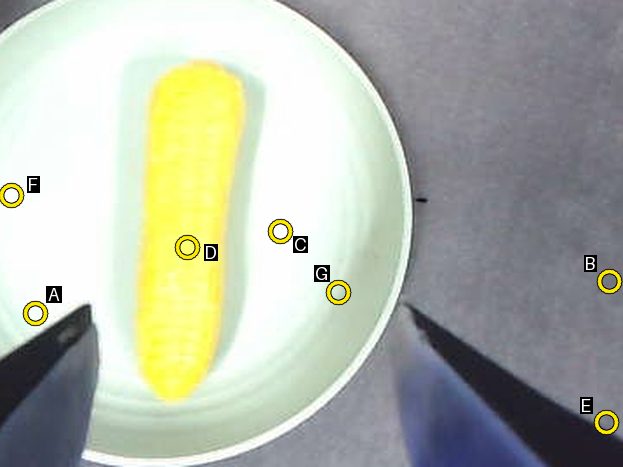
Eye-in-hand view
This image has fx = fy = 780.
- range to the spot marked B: 14 in.
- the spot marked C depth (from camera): 13 in.
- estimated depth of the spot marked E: 14 in.
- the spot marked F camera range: 13 in.
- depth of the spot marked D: 12 in.
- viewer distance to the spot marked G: 13 in.
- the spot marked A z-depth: 13 in.
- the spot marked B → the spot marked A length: 10 in.
